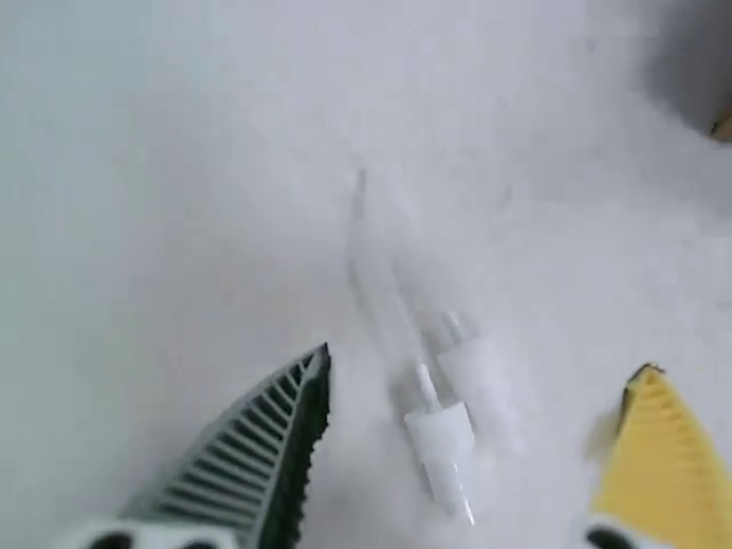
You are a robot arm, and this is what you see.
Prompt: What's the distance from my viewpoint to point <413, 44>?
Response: 0.248 m

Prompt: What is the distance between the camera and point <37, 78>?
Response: 0.284 m

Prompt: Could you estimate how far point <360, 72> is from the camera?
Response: 0.249 m

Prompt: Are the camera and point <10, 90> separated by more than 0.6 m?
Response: no

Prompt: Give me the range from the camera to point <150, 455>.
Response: 0.220 m

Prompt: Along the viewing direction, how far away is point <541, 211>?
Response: 0.215 m

